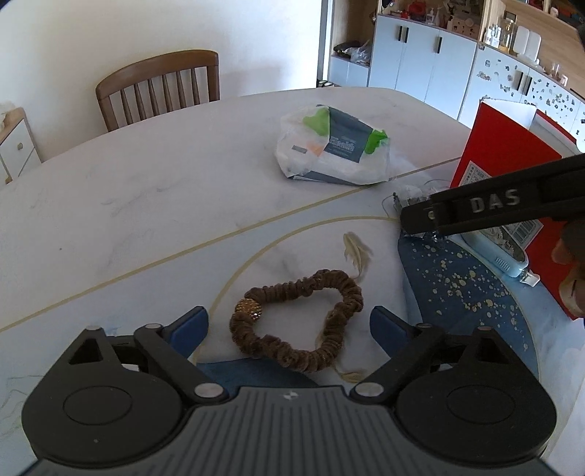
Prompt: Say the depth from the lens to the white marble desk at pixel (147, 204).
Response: Roughly 228 millimetres from the viewpoint.

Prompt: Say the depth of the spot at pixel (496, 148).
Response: Roughly 185 millimetres from the viewpoint.

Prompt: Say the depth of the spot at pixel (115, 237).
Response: Roughly 199 millimetres from the viewpoint.

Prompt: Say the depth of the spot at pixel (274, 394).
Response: Roughly 57 millimetres from the viewpoint.

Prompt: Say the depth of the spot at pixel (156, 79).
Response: Roughly 766 millimetres from the viewpoint.

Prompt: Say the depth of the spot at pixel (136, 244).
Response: Roughly 196 millimetres from the viewpoint.

